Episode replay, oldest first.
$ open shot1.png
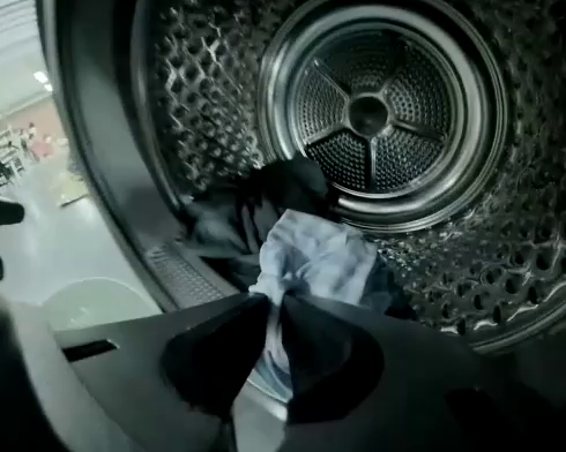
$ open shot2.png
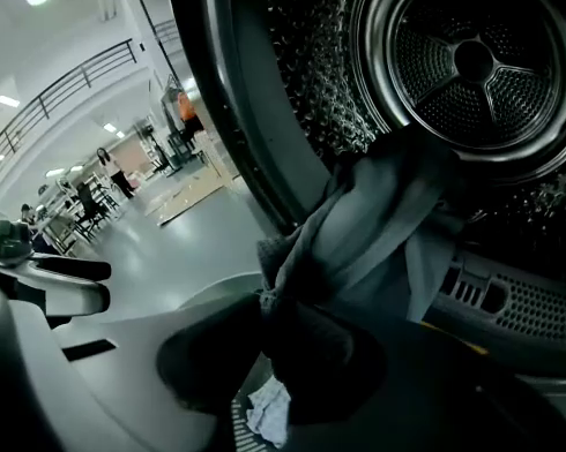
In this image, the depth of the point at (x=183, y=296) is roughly sixty-six centimetres.
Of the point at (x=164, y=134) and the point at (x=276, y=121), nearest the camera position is the point at (x=276, y=121).
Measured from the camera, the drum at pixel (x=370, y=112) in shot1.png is thirty-two centimetres away.
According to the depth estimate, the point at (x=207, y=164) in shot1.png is thirty-five centimetres from the camera.
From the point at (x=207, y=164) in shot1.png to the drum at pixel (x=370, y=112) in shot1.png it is thirty-nine centimetres.
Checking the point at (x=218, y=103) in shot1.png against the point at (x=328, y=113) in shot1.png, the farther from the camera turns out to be the point at (x=328, y=113) in shot1.png.
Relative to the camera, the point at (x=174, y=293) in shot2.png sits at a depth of sixty-nine centimetres.
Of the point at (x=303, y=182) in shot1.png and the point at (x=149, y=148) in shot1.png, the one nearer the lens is the point at (x=149, y=148) in shot1.png.
